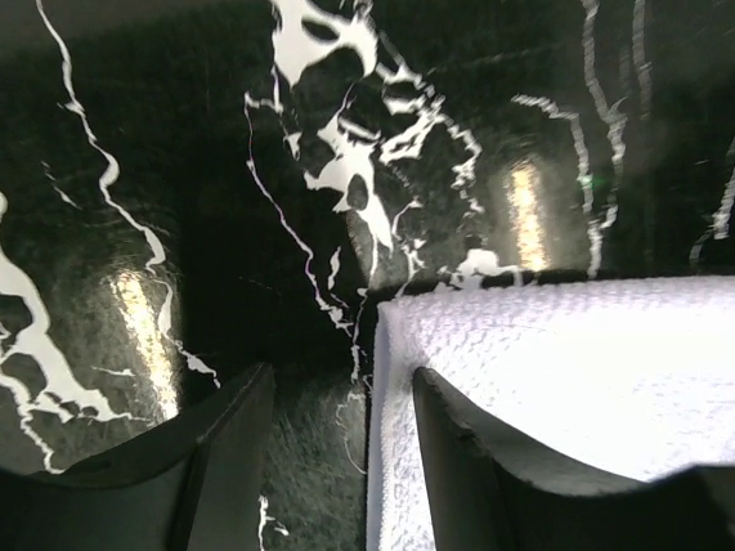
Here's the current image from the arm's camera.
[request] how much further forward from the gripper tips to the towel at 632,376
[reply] 0.014 metres
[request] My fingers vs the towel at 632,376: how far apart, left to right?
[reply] 0.100 metres right
